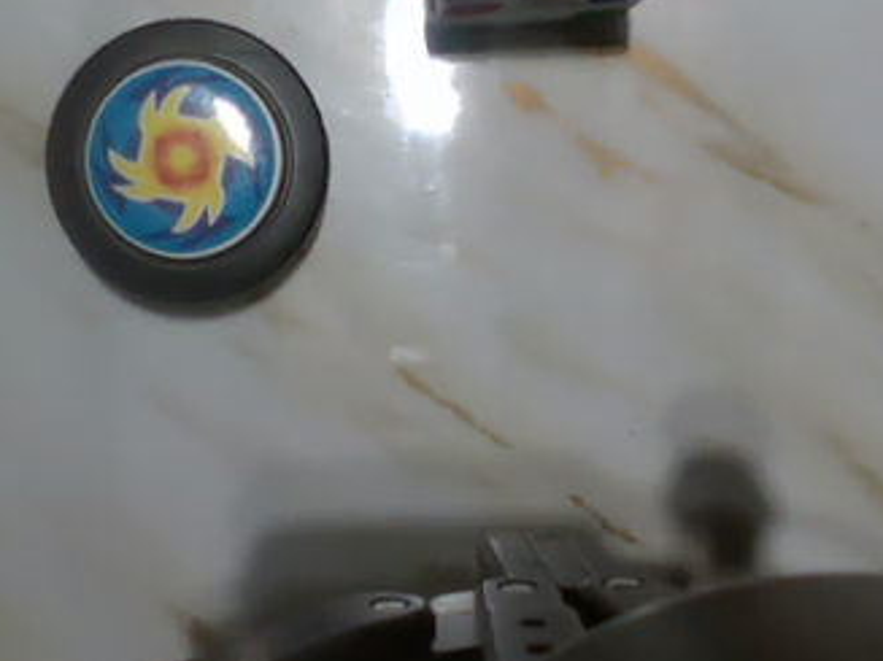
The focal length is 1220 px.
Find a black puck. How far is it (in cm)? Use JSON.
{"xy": [187, 147], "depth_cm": 31.0}
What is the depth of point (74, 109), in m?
0.31
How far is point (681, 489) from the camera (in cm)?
34.0
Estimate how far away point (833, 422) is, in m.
0.34
